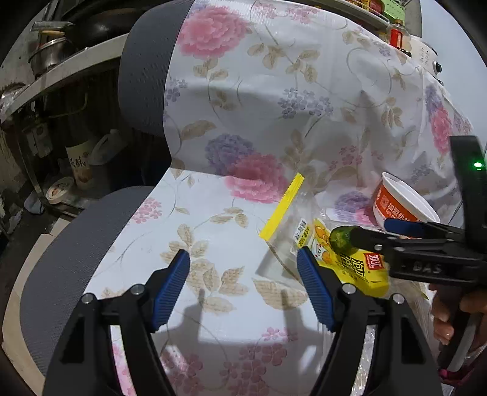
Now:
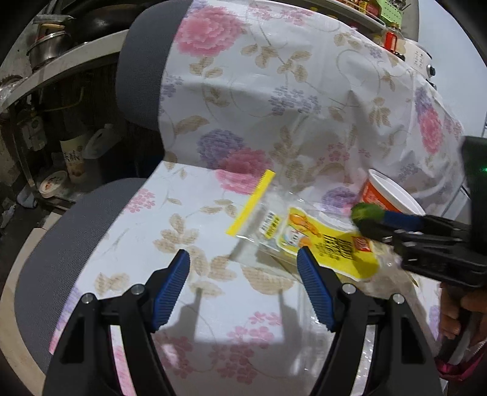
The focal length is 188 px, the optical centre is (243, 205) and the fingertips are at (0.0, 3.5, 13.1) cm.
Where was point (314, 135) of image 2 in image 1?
[327, 138]
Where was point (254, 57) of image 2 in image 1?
[261, 57]
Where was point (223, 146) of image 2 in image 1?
[231, 152]
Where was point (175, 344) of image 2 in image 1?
[185, 361]
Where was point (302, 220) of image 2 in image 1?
[323, 233]
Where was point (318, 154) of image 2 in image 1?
[331, 158]
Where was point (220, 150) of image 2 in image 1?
[228, 156]
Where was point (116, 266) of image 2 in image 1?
[123, 279]
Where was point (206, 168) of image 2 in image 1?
[214, 175]
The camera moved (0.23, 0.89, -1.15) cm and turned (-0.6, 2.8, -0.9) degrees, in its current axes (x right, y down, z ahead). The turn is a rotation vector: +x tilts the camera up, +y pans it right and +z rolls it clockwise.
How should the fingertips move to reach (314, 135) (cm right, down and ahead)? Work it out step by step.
Same point in image 1: (327, 138)
Lens distortion: too large to triangulate
Estimated depth: about 25.8 cm
Right of the camera: about 11.0 cm
Down from the camera: about -10.7 cm
Offset = (right, down, depth) - fingertips = (11.0, -10.7, 25.8) - (0.0, 3.5, 13.1) = (11.0, -14.2, 12.7) cm
Would closing now pinch that exact spot? no
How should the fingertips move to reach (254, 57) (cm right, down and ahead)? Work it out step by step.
Same point in image 1: (261, 57)
Lens distortion: too large to triangulate
Estimated depth: about 20.6 cm
Right of the camera: about 1.6 cm
Down from the camera: about -21.1 cm
Offset = (right, down, depth) - fingertips = (1.6, -21.1, 20.6) - (0.0, 3.5, 13.1) = (1.6, -24.6, 7.5) cm
Would closing now pinch that exact spot? no
